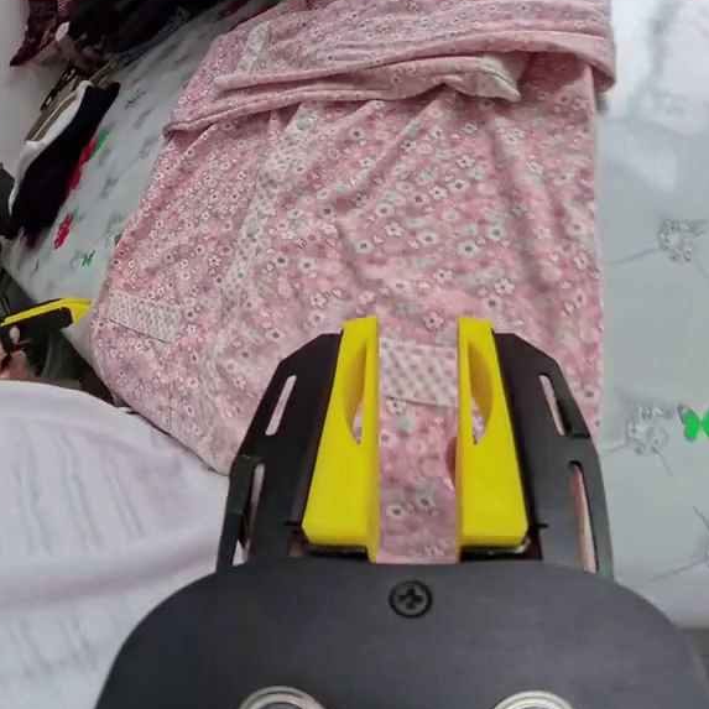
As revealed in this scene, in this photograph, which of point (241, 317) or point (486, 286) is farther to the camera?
point (241, 317)

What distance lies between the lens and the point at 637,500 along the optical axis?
15.5 cm

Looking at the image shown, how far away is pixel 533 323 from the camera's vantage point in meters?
0.184

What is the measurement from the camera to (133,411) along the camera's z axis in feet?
1.105

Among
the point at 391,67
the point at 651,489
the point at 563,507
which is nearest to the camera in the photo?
the point at 563,507

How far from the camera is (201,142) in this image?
31.9 centimetres

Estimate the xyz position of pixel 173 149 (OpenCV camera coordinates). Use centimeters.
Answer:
(-23.1, -24.5, 35.5)

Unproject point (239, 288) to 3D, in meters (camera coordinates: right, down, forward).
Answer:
(-0.093, -0.051, 0.270)

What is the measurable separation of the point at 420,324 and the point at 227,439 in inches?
6.74

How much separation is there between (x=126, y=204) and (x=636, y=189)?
0.569 m

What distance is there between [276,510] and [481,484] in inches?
1.66

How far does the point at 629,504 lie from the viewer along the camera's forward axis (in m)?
0.157

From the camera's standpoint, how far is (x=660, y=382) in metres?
0.156

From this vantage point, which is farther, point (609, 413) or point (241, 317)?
point (241, 317)

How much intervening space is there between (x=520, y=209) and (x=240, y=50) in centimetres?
43.2

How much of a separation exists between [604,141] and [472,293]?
15.7cm

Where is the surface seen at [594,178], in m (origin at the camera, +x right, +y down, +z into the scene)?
(0.151, -0.112, 0.169)

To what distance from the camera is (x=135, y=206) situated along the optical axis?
39.0 centimetres

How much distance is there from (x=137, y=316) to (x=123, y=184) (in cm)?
25.2

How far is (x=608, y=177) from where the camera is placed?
6.92 inches

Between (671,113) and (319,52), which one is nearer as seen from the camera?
(671,113)

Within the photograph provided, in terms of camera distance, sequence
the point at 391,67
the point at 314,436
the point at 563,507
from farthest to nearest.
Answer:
the point at 391,67 → the point at 314,436 → the point at 563,507

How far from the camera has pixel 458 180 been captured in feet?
0.699
